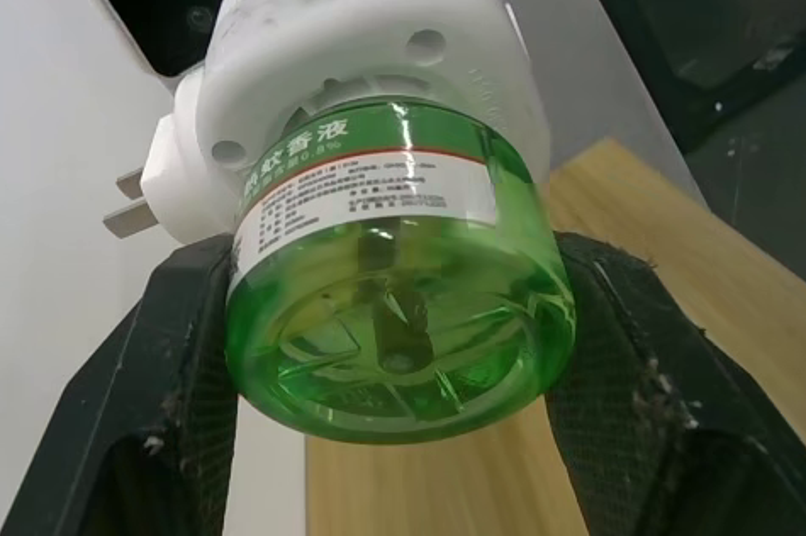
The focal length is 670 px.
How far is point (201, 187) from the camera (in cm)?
11.9
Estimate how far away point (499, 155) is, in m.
0.086
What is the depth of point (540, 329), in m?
0.077
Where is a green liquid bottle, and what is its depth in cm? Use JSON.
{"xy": [403, 302], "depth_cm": 7.5}
